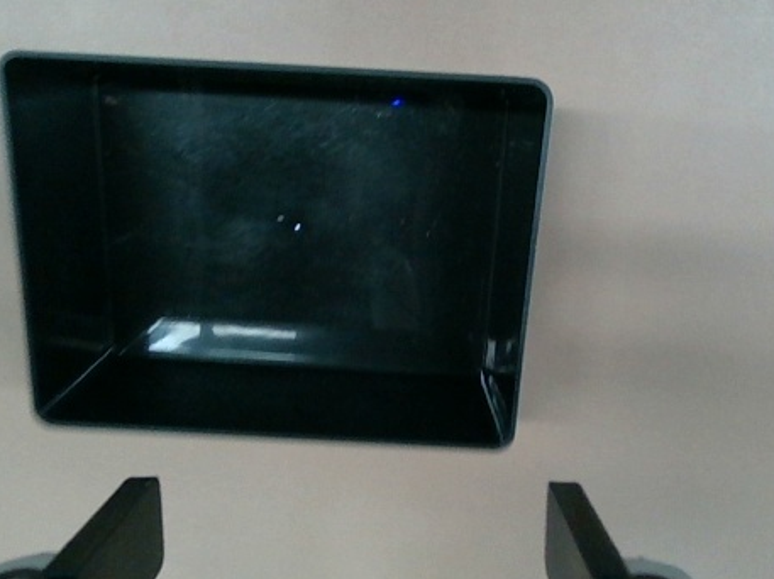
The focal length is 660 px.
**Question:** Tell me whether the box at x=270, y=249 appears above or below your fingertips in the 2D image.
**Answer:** Above.

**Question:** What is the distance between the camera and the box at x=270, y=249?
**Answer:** 0.501 m.

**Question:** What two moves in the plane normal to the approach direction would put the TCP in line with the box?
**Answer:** Left: 0.088 m, up: 0.028 m.

